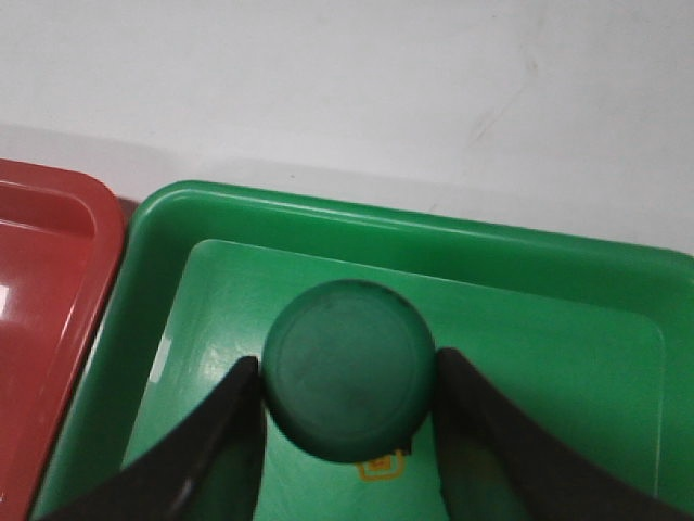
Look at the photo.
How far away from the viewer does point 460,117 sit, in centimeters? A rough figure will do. 26
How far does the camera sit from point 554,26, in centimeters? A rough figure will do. 27
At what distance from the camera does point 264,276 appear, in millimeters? 253
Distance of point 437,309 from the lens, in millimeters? 236
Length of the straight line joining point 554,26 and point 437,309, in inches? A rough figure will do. 6
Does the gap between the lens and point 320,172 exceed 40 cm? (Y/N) N
